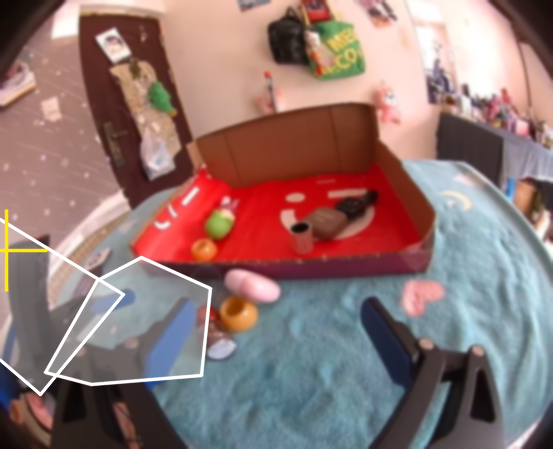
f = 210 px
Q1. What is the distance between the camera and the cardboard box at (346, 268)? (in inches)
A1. 7.0

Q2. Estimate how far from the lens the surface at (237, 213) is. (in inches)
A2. 13.7

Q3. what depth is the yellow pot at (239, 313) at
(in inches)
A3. 6.9

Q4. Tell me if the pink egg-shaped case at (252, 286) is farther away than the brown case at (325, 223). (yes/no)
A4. no

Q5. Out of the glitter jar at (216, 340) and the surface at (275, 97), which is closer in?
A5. glitter jar at (216, 340)

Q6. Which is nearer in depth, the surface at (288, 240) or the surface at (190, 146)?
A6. surface at (288, 240)

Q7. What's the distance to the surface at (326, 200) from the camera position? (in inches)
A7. 12.7

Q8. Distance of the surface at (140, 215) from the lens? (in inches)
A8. 20.2

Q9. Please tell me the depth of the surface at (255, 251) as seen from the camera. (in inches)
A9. 10.2

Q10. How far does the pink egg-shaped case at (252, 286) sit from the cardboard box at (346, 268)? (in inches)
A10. 3.2

